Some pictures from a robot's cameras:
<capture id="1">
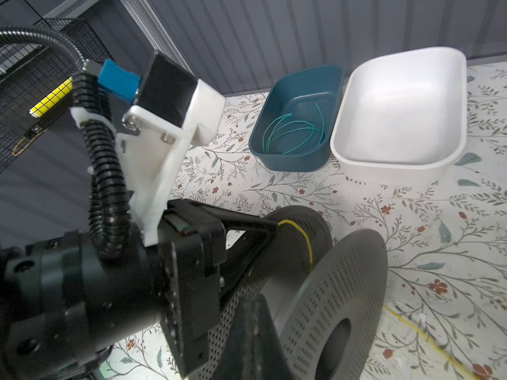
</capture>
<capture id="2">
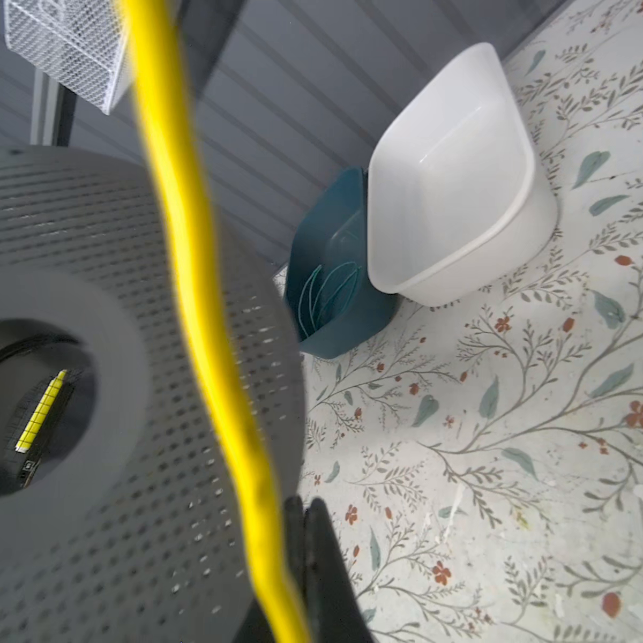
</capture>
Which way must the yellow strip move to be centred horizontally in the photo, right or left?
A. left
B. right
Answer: B. right
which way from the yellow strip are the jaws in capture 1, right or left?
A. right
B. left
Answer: B. left
